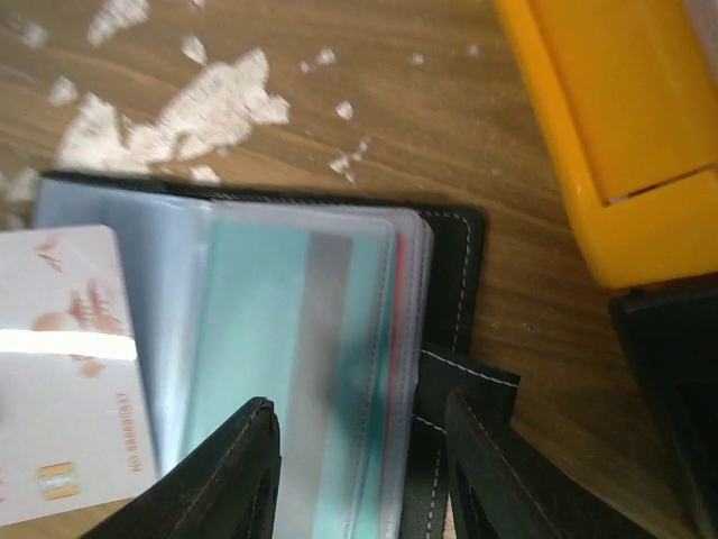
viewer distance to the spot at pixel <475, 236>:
5 in
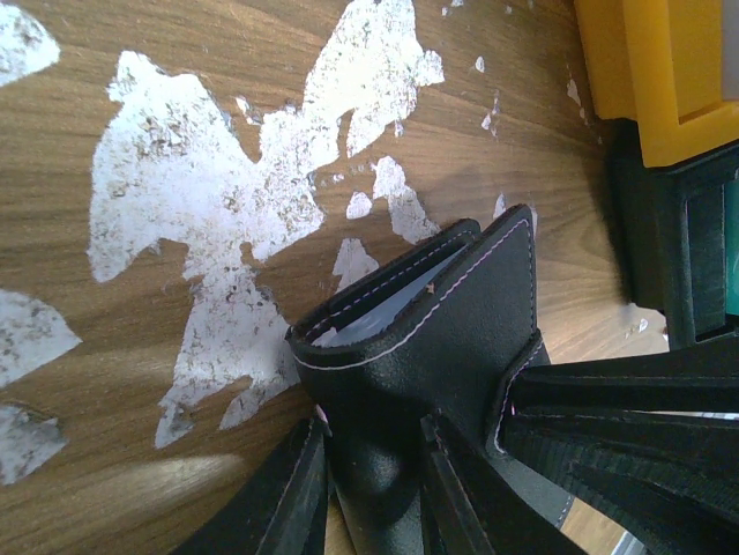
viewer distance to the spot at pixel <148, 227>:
3 in
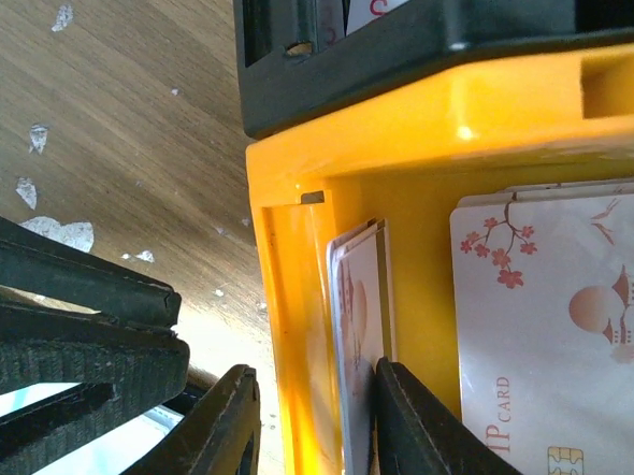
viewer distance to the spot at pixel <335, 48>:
3 in
